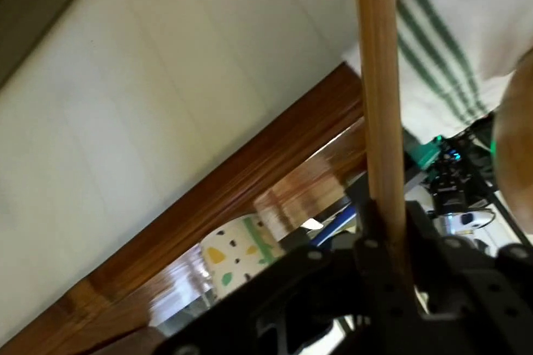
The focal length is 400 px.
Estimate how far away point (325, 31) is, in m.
0.390
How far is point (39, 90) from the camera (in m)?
0.557
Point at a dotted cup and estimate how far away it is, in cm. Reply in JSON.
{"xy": [235, 251], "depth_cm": 33.4}
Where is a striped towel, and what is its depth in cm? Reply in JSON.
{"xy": [447, 61], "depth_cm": 26.7}
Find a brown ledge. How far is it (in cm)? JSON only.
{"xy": [229, 185], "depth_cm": 31.4}
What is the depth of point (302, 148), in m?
0.291
